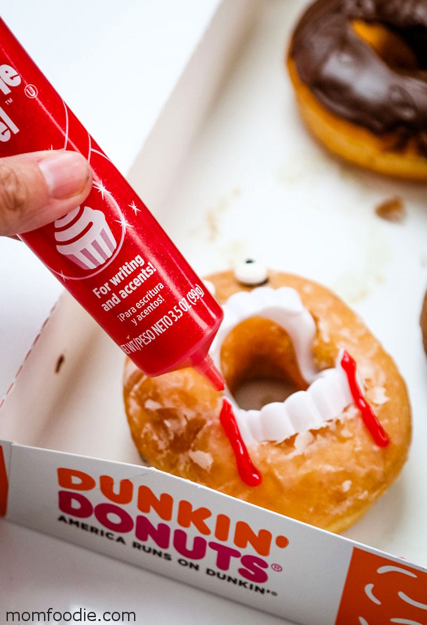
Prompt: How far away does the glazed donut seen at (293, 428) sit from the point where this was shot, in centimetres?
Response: 31.6 cm.

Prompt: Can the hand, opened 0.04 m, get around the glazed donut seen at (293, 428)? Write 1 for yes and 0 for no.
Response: 0

